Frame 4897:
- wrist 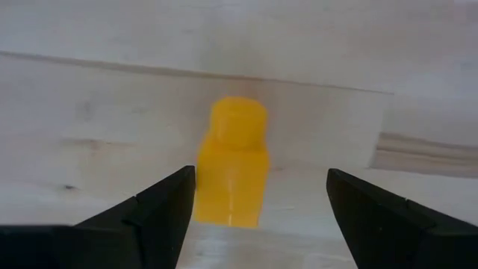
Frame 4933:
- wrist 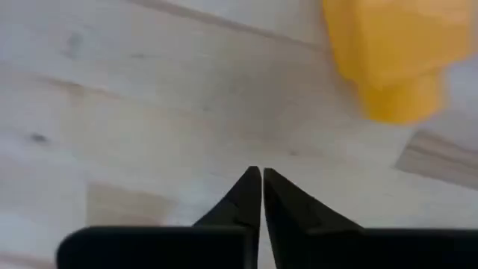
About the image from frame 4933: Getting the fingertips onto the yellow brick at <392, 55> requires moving 3 centimetres right, 5 centimetres up and 2 centimetres back.
